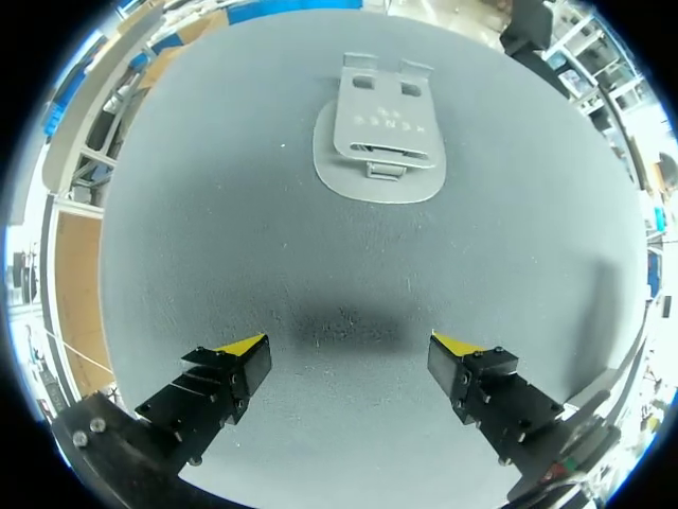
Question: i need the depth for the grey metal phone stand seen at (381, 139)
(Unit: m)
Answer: 0.104 m

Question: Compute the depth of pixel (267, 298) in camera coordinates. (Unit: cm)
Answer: 12.0 cm

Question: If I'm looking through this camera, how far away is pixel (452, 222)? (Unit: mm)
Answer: 127 mm

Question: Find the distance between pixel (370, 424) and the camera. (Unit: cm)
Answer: 12.1 cm

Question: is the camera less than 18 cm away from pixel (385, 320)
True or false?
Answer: True

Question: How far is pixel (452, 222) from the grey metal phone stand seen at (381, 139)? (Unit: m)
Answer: 0.066 m

